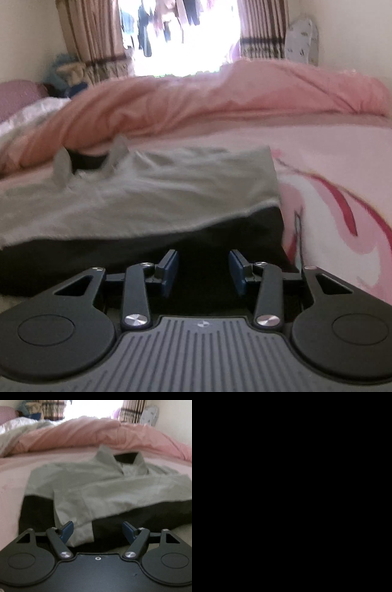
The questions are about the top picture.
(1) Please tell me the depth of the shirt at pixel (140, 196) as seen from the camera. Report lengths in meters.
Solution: 0.231
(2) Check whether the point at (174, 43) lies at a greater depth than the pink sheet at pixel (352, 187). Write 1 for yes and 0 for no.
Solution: 1
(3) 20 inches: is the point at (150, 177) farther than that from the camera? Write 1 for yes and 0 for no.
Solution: 0
